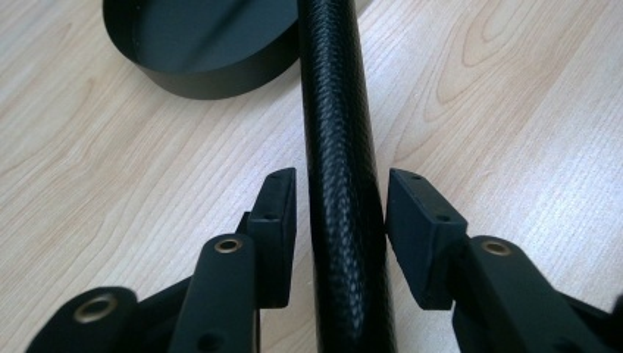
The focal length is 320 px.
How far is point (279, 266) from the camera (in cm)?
7.8
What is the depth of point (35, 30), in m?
0.27
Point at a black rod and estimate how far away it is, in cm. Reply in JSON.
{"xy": [353, 297], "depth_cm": 8.7}
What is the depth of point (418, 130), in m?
0.19
